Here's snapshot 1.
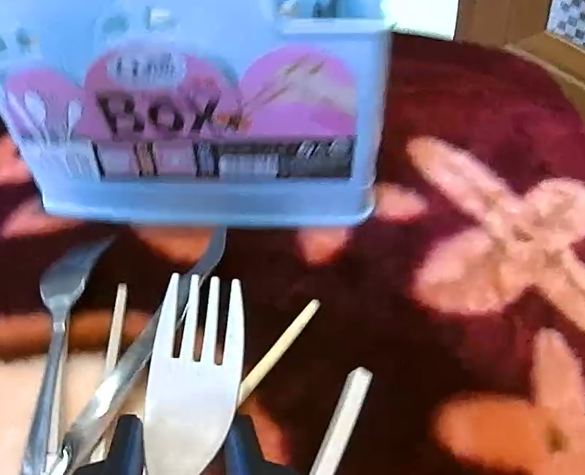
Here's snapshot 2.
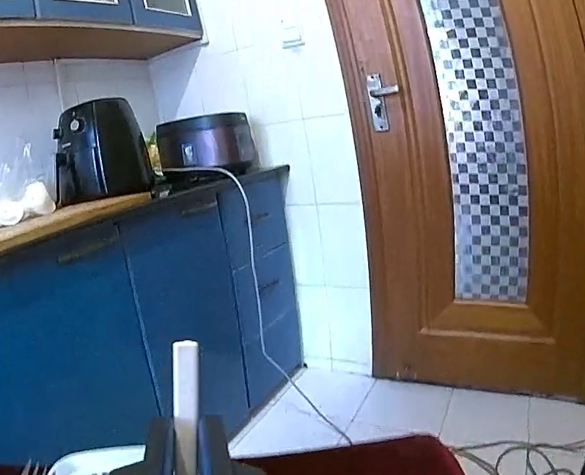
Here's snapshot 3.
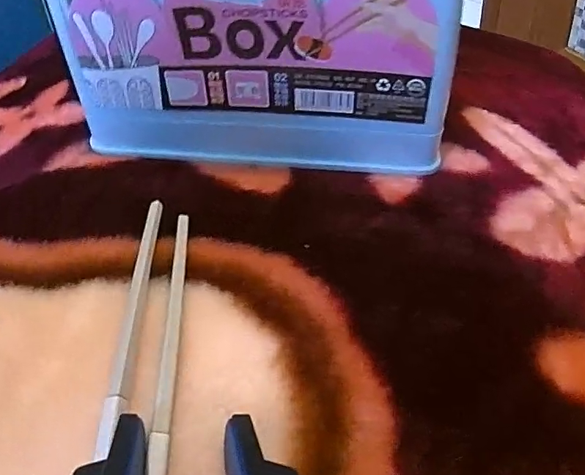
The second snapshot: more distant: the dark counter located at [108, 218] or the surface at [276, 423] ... The surface at [276, 423]
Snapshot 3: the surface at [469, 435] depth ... 0.12 m
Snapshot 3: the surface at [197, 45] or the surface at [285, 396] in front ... The surface at [285, 396]
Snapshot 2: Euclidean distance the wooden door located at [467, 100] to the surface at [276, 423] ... 1.19 m
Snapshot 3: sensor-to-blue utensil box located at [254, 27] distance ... 0.17 m
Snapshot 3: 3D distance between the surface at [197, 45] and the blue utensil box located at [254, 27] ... 0.03 m
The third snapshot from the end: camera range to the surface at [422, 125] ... 0.29 m
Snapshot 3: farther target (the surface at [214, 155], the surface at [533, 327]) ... The surface at [214, 155]
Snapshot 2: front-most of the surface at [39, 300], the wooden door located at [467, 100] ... The surface at [39, 300]
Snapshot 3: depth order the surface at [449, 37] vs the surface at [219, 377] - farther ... The surface at [449, 37]
